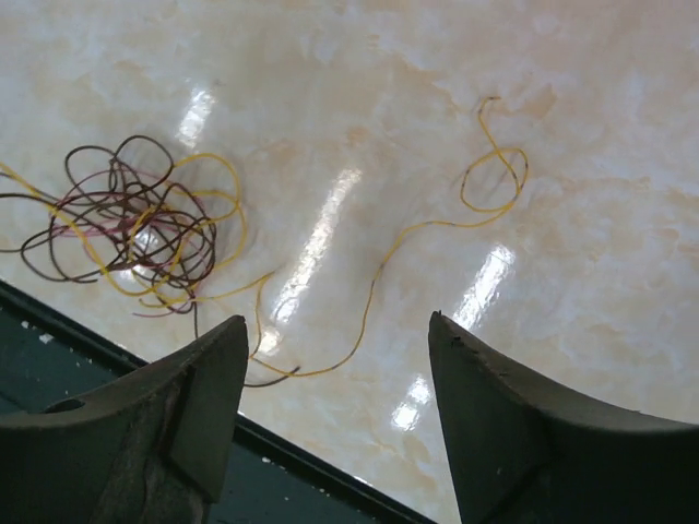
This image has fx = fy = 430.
How far is pixel x=416, y=333 located from pixel x=132, y=45?
[A] 26.4 centimeters [B] 54.4 centimeters [C] 112.4 centimeters
Answer: [A] 26.4 centimeters
How far is pixel x=212, y=177 located from pixel x=294, y=104?
[A] 7.2 centimeters [B] 2.2 centimeters [C] 4.0 centimeters
Answer: [A] 7.2 centimeters
How far is pixel x=27, y=238 located from pixel x=334, y=226?
[A] 22.2 centimeters [B] 10.6 centimeters
Answer: [A] 22.2 centimeters
Is pixel x=416, y=333 more distant from the camera than 20 centimeters?
[A] Yes [B] No
Answer: [A] Yes
Give the depth of pixel x=27, y=238 relative to the camera.
[A] 30.2 centimeters [B] 64.1 centimeters
Answer: [A] 30.2 centimeters
Give me the depth of pixel x=212, y=177.
[A] 13.3 centimeters [B] 28.2 centimeters [C] 6.3 centimeters [D] 59.7 centimeters
Answer: [B] 28.2 centimeters
does pixel x=294, y=104 exceed 40 centimeters in distance from the camera
[A] No [B] Yes
Answer: [A] No
